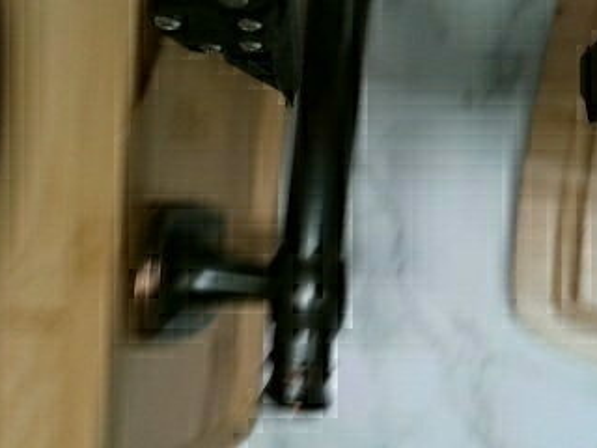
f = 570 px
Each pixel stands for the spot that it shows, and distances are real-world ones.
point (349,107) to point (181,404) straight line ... 12.7 centimeters.
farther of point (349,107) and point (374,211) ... Point (374,211).
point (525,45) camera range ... 24.8 centimeters.
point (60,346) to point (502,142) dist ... 19.2 centimeters.
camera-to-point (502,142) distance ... 25.1 centimeters.
